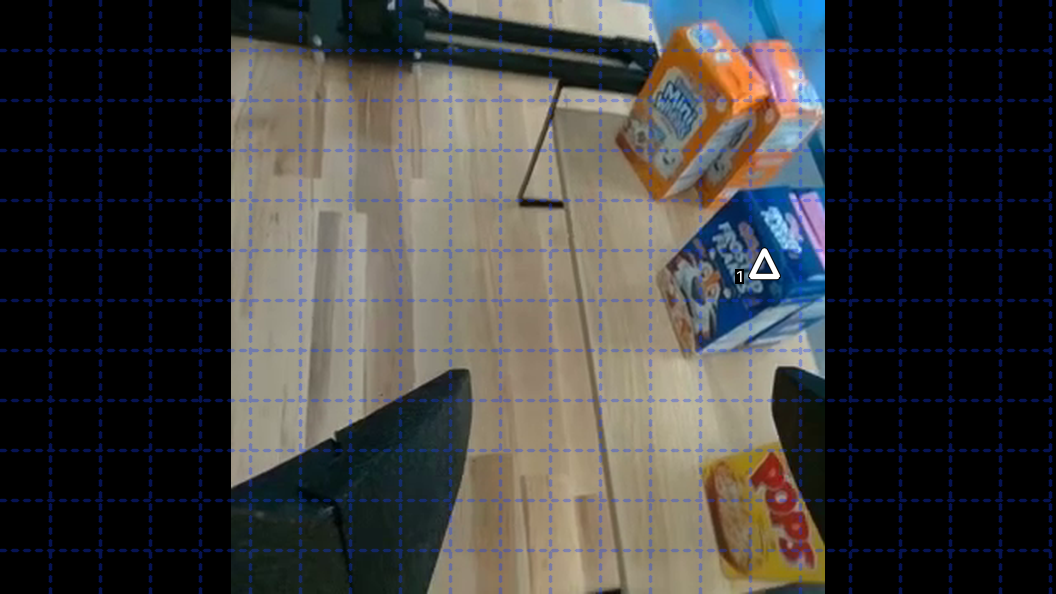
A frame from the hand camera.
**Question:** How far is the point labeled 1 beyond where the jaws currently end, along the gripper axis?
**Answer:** 20.8 cm.

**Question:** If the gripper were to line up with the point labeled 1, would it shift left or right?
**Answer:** Right.

